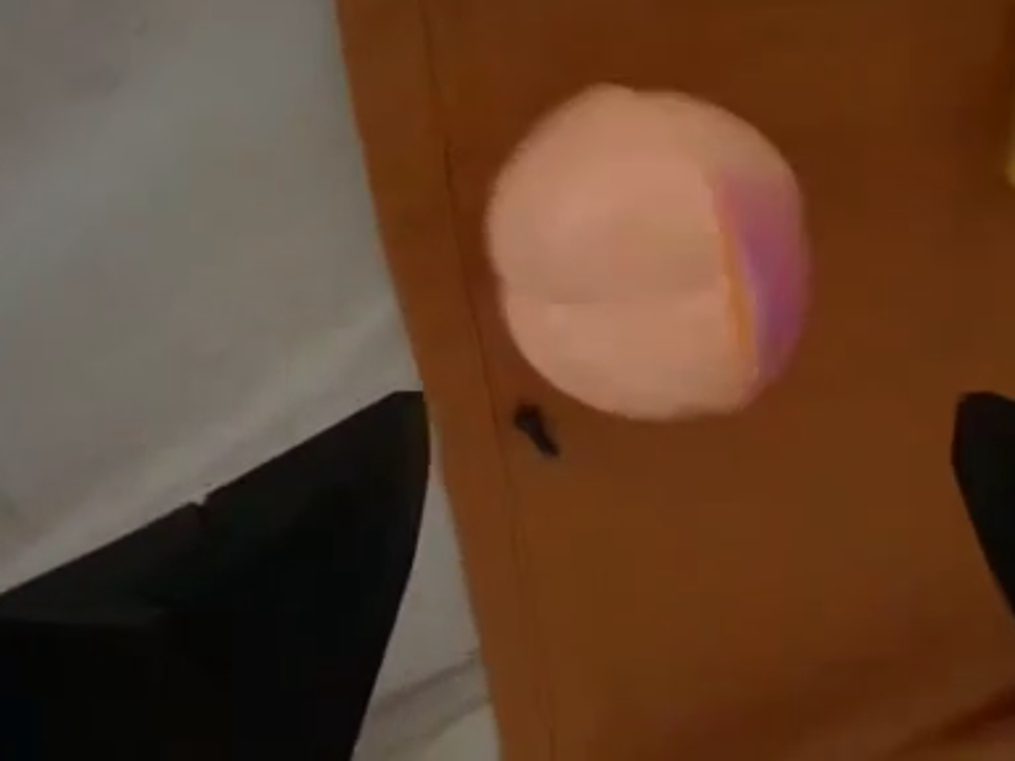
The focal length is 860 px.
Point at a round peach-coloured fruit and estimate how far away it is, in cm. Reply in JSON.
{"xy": [646, 231], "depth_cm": 11.7}
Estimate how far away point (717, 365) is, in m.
0.127
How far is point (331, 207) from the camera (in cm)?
15.7
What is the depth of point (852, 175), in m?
0.157
